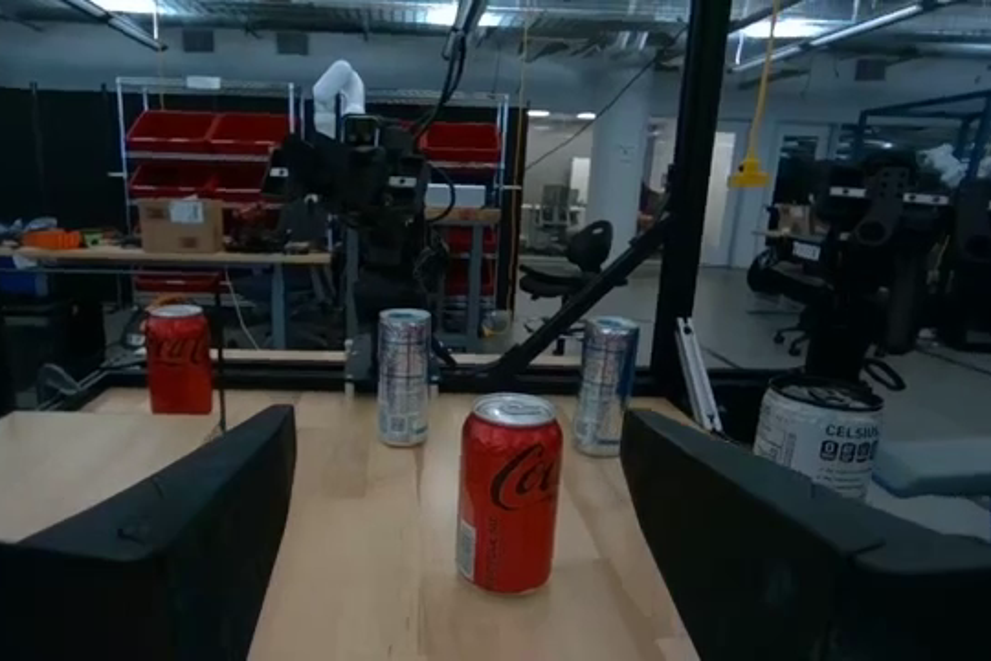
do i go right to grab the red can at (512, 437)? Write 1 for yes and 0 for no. 1
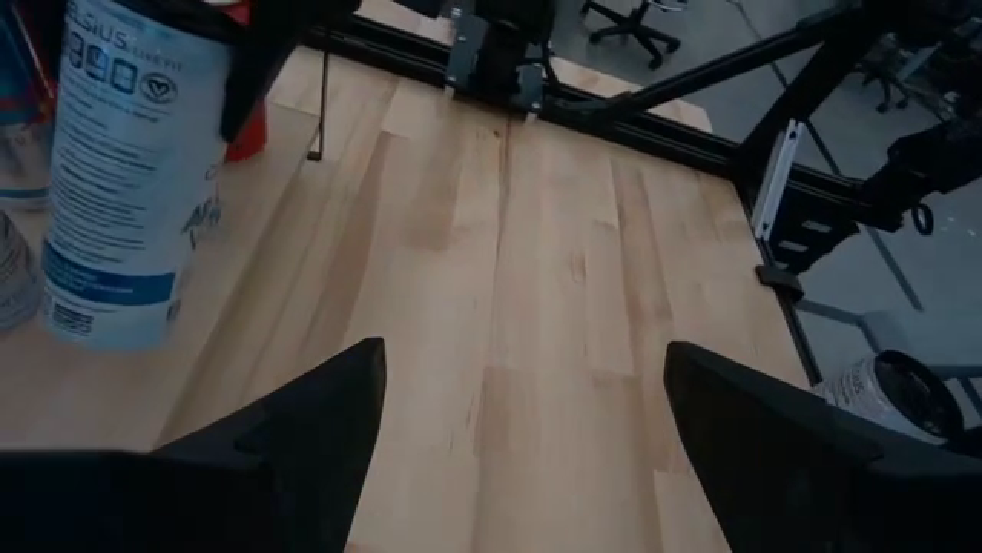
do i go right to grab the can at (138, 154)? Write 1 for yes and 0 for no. 0
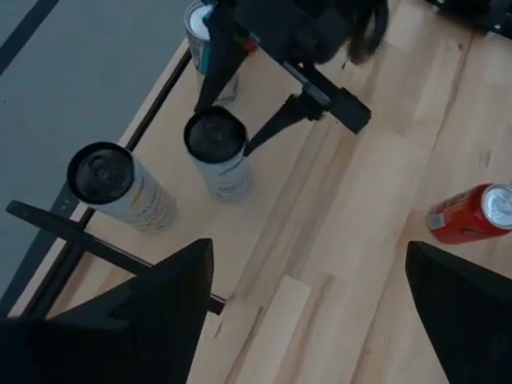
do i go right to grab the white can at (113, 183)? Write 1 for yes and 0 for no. 0
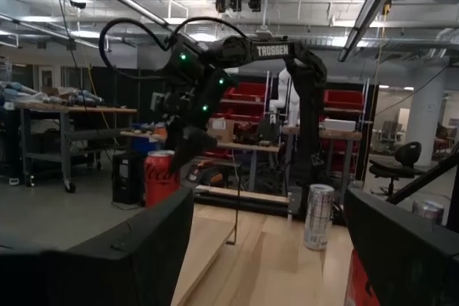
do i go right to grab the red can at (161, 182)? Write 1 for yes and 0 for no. 0
